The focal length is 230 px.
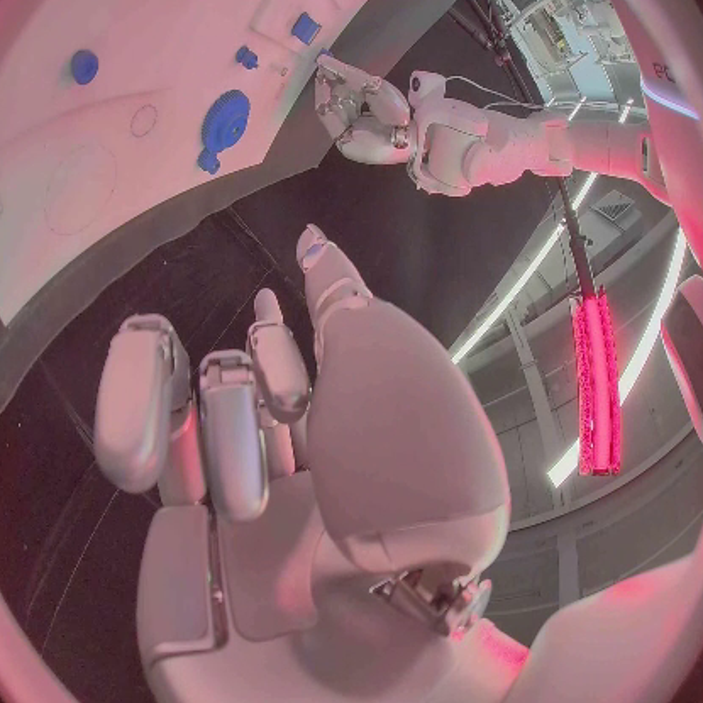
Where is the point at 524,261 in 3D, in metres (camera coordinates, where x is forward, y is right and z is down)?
(2.416, 2.269, -0.889)

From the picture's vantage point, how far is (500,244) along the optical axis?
3.634 feet

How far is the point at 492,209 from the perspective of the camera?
1009 mm

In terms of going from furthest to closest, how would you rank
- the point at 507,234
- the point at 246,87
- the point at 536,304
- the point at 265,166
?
the point at 536,304 > the point at 507,234 > the point at 265,166 > the point at 246,87

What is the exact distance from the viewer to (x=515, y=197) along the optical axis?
3.217 feet

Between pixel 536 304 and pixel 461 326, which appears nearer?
pixel 461 326

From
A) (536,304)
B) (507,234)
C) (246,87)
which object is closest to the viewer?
(246,87)

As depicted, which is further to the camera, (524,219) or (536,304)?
(536,304)

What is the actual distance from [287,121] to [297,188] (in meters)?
0.64

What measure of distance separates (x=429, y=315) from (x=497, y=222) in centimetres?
58.4

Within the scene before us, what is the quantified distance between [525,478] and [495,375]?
1090mm

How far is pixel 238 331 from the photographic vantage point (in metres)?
0.83

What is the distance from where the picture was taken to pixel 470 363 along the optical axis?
292.8cm

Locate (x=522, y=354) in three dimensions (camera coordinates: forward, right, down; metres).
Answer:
(2.200, 1.942, 0.058)

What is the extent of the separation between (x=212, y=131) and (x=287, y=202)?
0.83 metres

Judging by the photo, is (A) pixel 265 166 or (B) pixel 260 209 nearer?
(A) pixel 265 166

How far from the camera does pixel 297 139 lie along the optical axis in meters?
0.40

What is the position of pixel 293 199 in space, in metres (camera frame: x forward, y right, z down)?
(0.895, -0.248, -0.538)

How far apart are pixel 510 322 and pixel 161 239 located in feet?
10.45

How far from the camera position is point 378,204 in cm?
95.7

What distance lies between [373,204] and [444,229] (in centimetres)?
38.8

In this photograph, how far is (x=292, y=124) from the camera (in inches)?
12.78

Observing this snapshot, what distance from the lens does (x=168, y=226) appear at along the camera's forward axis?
0.22 m
